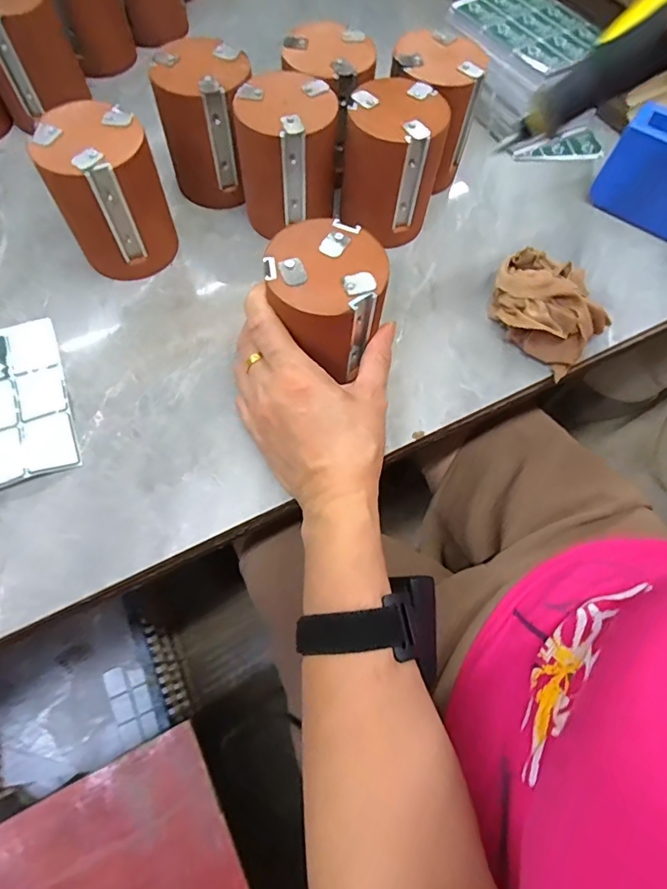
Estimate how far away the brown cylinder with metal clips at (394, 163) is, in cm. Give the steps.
Edges: (426, 84), (384, 247)
Real size: about 14.5 cm
Size in pixels = sqrt((426 - 384)^2 + (247 - 84)^2) = 168 px
Focal length: about 480 px
Depth = focal length * real size / size in pixels = 480 * 14.5 / 168 = 41.4 cm
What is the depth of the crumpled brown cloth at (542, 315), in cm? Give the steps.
Edges: (500, 265), (588, 344)
Real size: about 9.9 cm
Size in pixels = sqrt((588 - 500)^2 + (344 - 265)^2) = 118 px
Depth = focal length * real size / size in pixels = 480 * 9.9 / 118 = 40.3 cm
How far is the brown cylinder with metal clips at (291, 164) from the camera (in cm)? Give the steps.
Edges: (280, 70), (300, 221)
Real size: about 13.0 cm
Size in pixels = sqrt((300 - 280)^2 + (221 - 70)^2) = 152 px
Depth = focal length * real size / size in pixels = 480 * 13.0 / 152 = 41.1 cm
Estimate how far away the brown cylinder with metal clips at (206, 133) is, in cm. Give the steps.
Edges: (206, 37), (196, 205)
Real size: about 14.7 cm
Size in pixels = sqrt((206 - 196)^2 + (205 - 37)^2) = 168 px
Depth = focal length * real size / size in pixels = 480 * 14.7 / 168 = 42.0 cm
